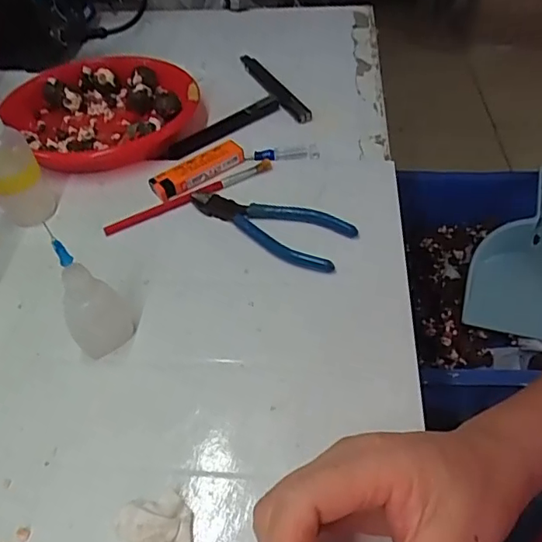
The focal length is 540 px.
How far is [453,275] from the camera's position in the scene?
0.843m

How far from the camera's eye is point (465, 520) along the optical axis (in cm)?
20.8

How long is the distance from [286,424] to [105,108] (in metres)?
0.353

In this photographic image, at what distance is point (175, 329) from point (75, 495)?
113mm

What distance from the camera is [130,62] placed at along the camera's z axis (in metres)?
0.524

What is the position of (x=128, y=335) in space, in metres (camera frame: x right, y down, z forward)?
(-0.091, 0.041, 0.342)

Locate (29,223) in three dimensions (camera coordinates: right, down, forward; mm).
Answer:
(-186, -37, 417)

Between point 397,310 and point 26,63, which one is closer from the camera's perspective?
point 397,310

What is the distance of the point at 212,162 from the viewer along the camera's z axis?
1.421 feet

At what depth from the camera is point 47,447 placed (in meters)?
0.300

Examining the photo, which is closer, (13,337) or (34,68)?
(13,337)

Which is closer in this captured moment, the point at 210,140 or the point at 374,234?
the point at 374,234

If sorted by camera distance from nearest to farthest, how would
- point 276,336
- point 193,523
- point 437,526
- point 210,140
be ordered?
point 437,526
point 193,523
point 276,336
point 210,140

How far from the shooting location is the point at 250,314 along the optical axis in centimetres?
35.3

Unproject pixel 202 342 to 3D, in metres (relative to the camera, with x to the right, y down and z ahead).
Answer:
(-0.044, 0.046, 0.341)

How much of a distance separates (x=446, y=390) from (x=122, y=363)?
1.418 ft

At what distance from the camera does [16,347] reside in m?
0.348

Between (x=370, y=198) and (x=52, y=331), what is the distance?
0.797 feet

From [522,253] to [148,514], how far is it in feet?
2.397

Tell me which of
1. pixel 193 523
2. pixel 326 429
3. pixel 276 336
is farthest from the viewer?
pixel 276 336

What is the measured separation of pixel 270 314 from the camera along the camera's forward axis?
34.9 centimetres

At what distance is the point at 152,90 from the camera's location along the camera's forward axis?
49.8 cm

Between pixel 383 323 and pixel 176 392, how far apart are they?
13.5 centimetres
